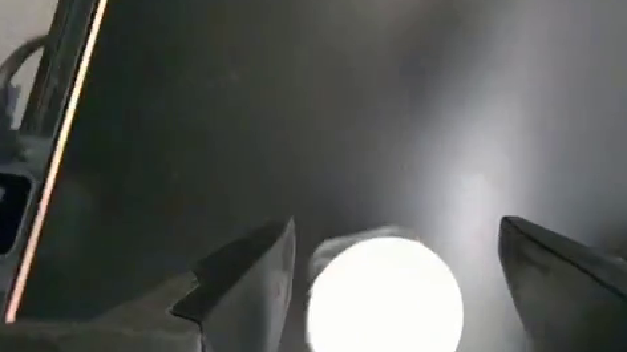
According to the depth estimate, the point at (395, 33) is 10.0 inches from the camera.
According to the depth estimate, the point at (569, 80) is 9.6 inches from the camera.
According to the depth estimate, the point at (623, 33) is 9.7 inches from the camera.
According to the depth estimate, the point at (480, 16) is 9.9 inches from the camera.
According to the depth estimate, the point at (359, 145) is 9.8 inches from the camera.
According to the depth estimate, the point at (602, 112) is 9.5 inches from the camera.
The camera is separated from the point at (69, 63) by 10.3 inches.
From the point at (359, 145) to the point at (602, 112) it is 5.8 inches.
